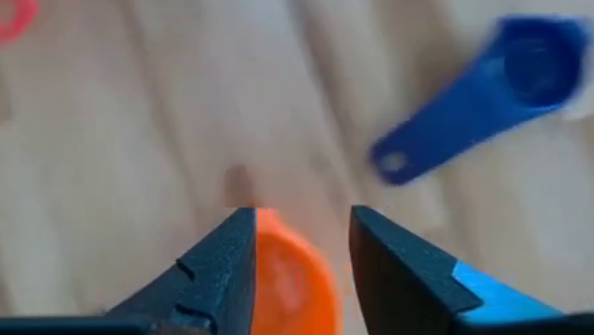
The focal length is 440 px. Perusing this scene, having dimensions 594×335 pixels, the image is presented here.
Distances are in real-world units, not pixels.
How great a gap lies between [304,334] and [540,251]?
0.147m

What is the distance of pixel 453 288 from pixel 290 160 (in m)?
0.198

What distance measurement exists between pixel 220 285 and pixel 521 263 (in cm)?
24.9

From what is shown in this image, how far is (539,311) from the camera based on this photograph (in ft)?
0.209

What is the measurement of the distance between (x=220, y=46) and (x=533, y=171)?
0.200 metres

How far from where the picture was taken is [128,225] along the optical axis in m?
0.262

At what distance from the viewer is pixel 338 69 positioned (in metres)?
0.264

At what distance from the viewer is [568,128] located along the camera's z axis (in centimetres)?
26.7

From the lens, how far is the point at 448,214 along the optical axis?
26.5cm

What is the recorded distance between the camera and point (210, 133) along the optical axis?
0.862ft

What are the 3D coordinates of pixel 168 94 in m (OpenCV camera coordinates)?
(-0.079, -0.045, 0.262)

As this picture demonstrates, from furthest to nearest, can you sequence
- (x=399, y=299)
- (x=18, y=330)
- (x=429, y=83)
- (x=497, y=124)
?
(x=429, y=83) → (x=497, y=124) → (x=399, y=299) → (x=18, y=330)

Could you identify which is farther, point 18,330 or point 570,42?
point 570,42

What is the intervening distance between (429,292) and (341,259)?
0.200m

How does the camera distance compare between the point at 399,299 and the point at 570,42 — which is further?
the point at 570,42

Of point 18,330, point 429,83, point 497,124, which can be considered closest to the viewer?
point 18,330

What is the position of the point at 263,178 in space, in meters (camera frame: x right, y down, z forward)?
(-0.020, 0.006, 0.263)

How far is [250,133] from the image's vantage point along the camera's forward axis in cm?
26.3

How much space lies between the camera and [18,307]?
26.1 cm

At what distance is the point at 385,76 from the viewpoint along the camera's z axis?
10.42 inches

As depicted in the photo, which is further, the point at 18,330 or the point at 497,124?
the point at 497,124

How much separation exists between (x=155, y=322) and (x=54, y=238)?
0.267m

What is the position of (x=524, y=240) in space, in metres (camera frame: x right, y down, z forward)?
(0.132, 0.042, 0.266)
